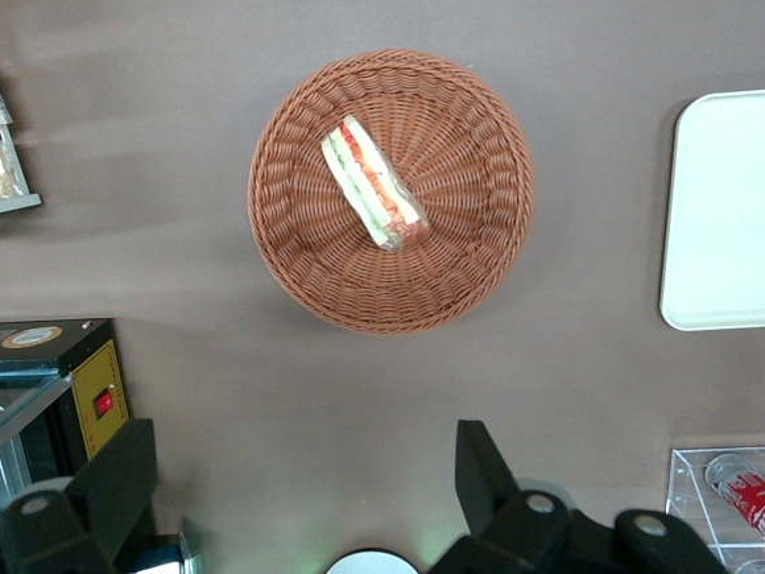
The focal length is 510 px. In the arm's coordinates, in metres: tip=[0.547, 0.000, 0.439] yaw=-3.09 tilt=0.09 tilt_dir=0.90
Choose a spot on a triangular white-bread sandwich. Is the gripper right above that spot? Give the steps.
Triangular white-bread sandwich: at (392, 217)
Going straight down, the gripper lands at: (357, 223)
Offset right in the picture: about 0.035 m
Offset up in the picture: about 0.022 m
Picture right, in the arm's axes = (cos(yaw), sin(yaw)) = (cos(-3.09), sin(-3.09)) = (-0.999, -0.052)
Picture up, in the arm's axes = (-sin(yaw), cos(yaw)) = (0.052, -0.999)
Move = offset right * picture right + offset up * picture up = 0.035 * (-0.999, -0.052) + 0.022 * (0.052, -0.999) = (-0.034, -0.024) m
Goal = tip + move = (0.547, 0.000) + (-0.034, -0.024) = (0.513, -0.024) m
Length of the move = sqrt((-0.034)^2 + (-0.024)^2) = 0.042 m
Lined up (within 0.02 m)? 0.042 >= 0.02, so no
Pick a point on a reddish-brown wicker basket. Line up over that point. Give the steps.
Reddish-brown wicker basket: at (451, 139)
Going straight down, the gripper lands at: (357, 223)
Offset right in the picture: about 0.102 m
Offset up in the picture: about 0.091 m
Picture right, in the arm's axes = (cos(yaw), sin(yaw)) = (cos(-3.09), sin(-3.09)) = (-0.999, -0.052)
Picture up, in the arm's axes = (-sin(yaw), cos(yaw)) = (0.052, -0.999)
Move = offset right * picture right + offset up * picture up = 0.102 * (-0.999, -0.052) + 0.091 * (0.052, -0.999) = (-0.097, -0.096) m
Goal = tip + move = (0.547, 0.000) + (-0.097, -0.096) = (0.450, -0.096) m
Length of the move = sqrt((-0.097)^2 + (-0.096)^2) = 0.136 m
Already lined up (within 0.02 m)? 0.136 >= 0.02, so no
